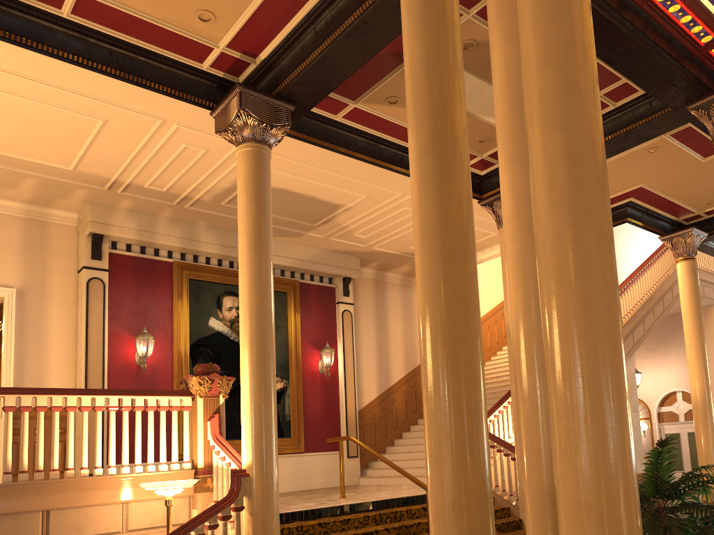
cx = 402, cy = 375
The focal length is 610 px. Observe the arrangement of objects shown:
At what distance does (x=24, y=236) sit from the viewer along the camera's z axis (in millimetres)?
9344

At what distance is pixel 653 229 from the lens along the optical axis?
11.3 m

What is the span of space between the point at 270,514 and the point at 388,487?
514 centimetres

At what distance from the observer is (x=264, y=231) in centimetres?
618

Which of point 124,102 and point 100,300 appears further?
point 100,300

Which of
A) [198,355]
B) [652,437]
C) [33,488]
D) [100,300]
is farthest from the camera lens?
[652,437]

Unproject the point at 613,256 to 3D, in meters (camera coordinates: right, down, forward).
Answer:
(0.92, -0.53, 2.70)

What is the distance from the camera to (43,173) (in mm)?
8435

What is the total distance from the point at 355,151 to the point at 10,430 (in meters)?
4.96

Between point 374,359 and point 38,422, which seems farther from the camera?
point 374,359

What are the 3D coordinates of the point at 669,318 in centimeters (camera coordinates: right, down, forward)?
(792, -172, 1817)

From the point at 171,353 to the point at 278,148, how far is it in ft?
13.5

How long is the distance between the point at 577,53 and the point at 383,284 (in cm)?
1144

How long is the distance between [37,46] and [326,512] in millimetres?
5631

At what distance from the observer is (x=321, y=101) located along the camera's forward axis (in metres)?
6.44

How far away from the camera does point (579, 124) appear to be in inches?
106

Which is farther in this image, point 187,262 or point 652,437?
point 652,437

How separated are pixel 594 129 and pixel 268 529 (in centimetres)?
453

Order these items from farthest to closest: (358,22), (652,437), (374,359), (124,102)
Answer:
(652,437) → (374,359) → (124,102) → (358,22)

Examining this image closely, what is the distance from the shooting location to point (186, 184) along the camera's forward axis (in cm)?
905

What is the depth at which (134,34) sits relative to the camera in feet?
18.7

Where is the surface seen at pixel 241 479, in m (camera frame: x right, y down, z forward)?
(-1.54, 0.99, 5.78)

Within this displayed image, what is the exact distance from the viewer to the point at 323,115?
285 inches
